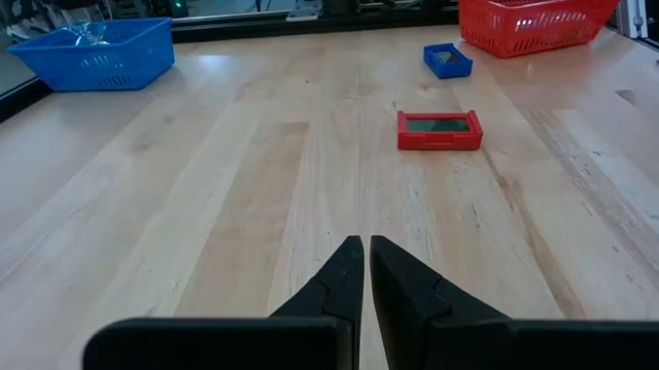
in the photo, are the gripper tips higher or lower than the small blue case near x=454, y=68 Lower
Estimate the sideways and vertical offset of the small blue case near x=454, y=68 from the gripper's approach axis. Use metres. 0.117 metres right, 0.056 metres up
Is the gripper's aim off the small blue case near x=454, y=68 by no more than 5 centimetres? No
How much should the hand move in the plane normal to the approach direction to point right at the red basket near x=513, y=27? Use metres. 0.182 metres right, 0.097 metres up
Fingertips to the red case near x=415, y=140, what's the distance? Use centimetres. 16.5 centimetres
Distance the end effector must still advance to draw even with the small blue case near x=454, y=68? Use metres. 0.275 metres
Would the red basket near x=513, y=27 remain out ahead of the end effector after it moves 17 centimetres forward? Yes
